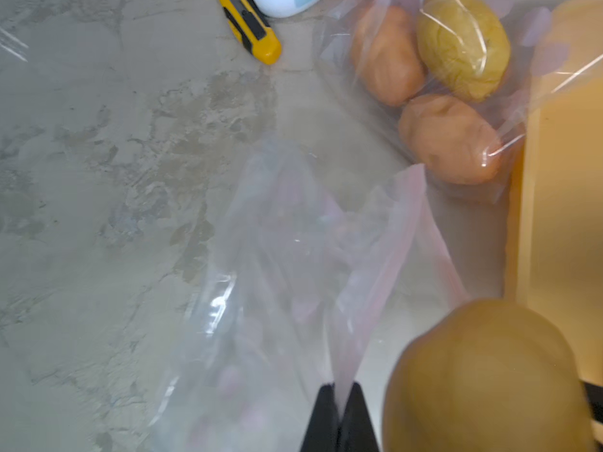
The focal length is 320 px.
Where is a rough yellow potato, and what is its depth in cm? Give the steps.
Pixel: (462, 38)
Edges: (423, 2), (501, 81)
Span in the image = sqrt((501 - 423)**2 + (81 - 2)**2) = 111 px
Physical span ~ 8.4 cm
Depth = focal length * physical span / span in the image = 320 * 8.4 / 111 = 24.2 cm
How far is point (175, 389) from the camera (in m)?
0.301
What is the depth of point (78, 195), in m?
0.346
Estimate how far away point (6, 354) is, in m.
0.322
